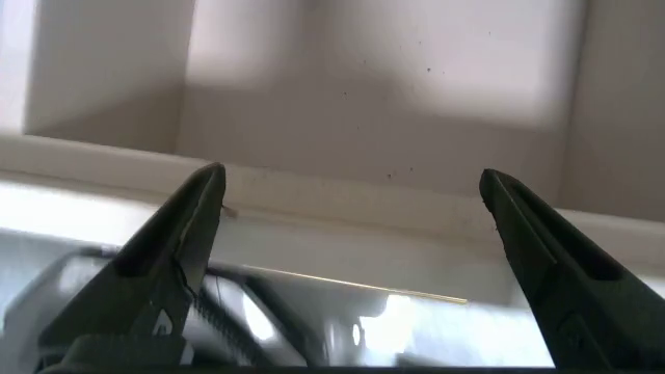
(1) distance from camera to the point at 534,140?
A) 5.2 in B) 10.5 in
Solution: B
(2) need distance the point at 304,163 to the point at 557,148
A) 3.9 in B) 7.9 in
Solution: B
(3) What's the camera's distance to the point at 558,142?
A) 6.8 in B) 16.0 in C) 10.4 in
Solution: C
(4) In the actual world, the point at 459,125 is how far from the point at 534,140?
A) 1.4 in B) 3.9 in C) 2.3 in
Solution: C
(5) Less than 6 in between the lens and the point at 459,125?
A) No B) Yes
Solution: A
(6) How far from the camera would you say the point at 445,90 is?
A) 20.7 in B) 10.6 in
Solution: B
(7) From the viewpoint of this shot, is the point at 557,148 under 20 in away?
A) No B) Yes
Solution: B
